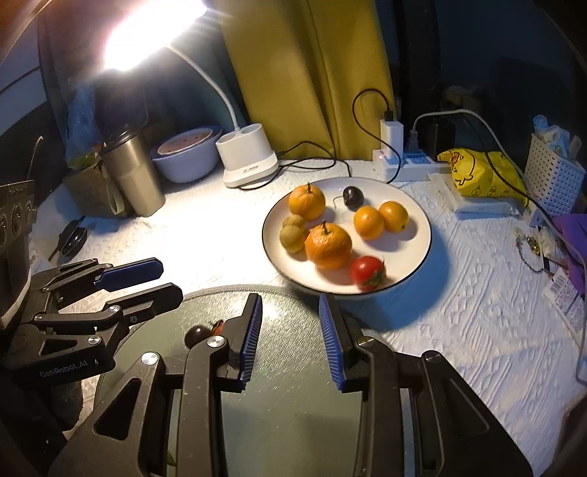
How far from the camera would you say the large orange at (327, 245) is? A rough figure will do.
19 cm
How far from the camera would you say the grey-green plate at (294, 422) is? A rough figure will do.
12 cm
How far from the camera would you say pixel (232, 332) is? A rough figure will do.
9 cm
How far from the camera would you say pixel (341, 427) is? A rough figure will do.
11 cm
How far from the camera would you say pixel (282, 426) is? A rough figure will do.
12 cm
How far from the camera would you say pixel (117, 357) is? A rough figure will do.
17 cm
